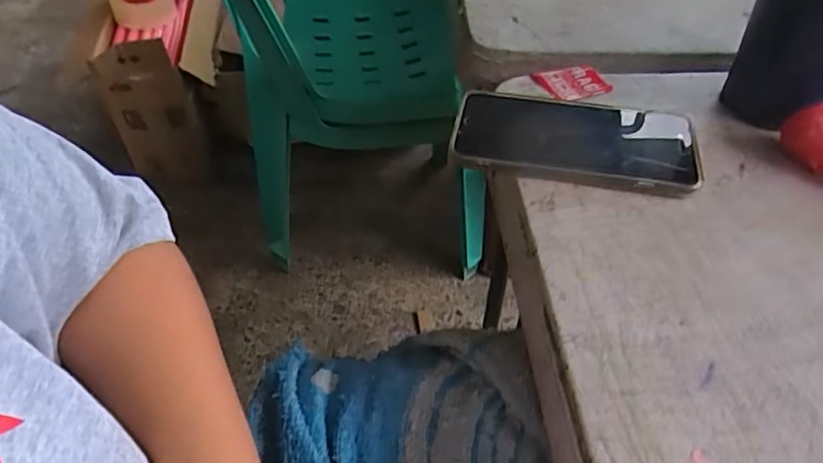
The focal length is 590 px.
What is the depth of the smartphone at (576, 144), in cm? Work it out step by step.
Edges: (453, 127), (701, 161)
Actual span parallel to the image plane ≈ 17.2 cm
Span in the image = sqrt((701 - 453)^2 + (161 - 127)^2) = 250 px
Depth = focal length * actual span / span in the image = 590 * 17.2 / 250 = 40.6 cm
